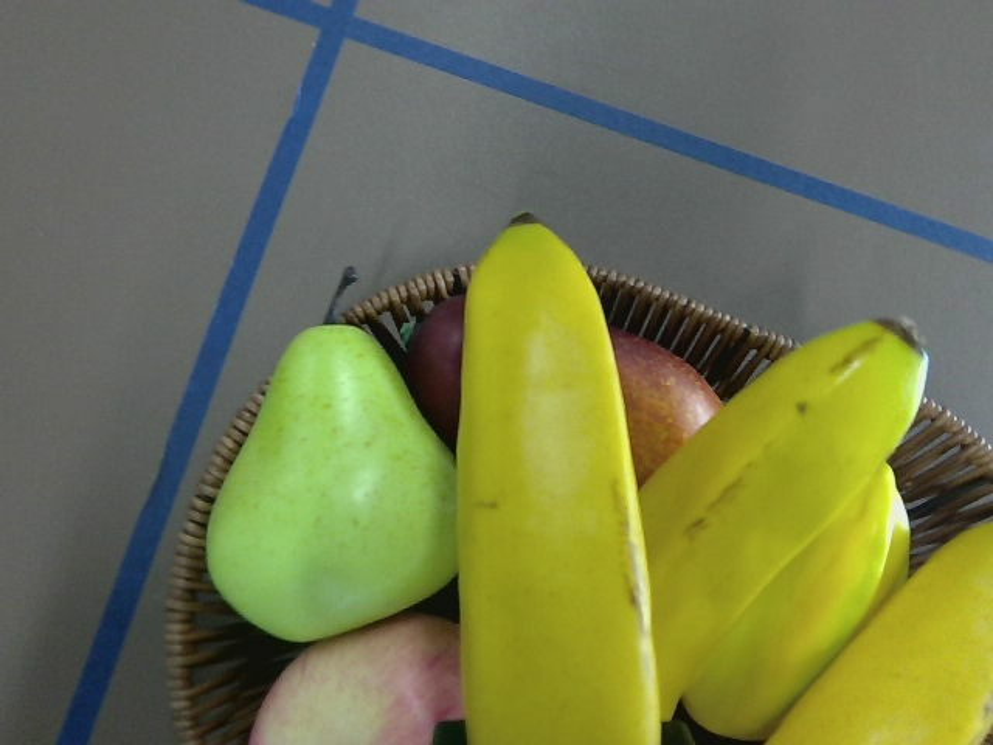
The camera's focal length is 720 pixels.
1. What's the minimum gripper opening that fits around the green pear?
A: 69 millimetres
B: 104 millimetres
A
